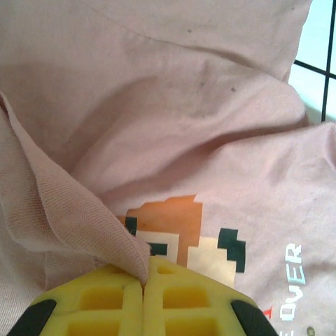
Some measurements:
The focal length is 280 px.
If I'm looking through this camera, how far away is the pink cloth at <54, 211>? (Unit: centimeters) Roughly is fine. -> 9 cm.
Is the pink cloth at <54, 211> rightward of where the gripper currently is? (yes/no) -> No.
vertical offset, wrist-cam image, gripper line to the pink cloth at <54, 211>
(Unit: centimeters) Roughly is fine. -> Up: 2 cm.
